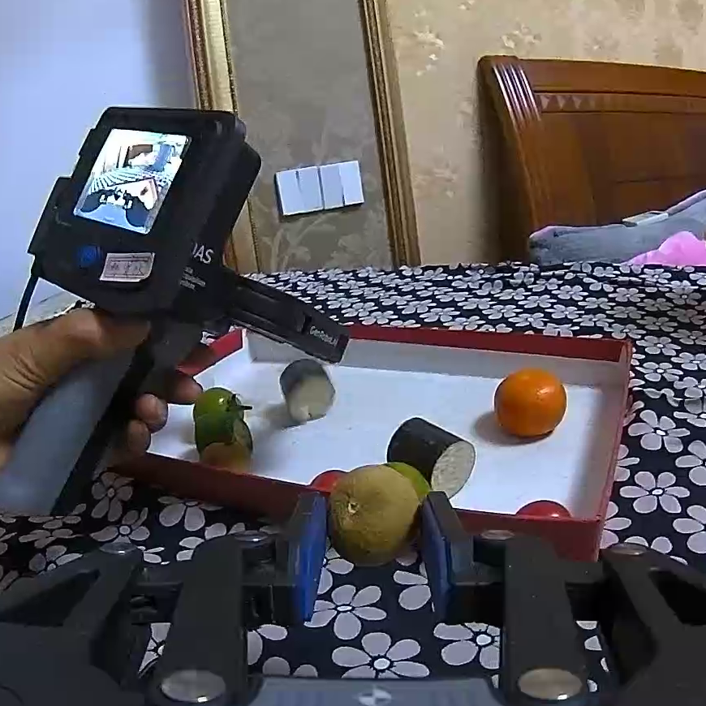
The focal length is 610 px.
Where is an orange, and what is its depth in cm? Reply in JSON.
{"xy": [529, 402], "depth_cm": 33.8}
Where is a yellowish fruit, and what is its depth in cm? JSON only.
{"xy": [373, 523], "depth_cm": 13.0}
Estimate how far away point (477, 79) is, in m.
1.268
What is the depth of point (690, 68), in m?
1.467
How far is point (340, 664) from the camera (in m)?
0.208
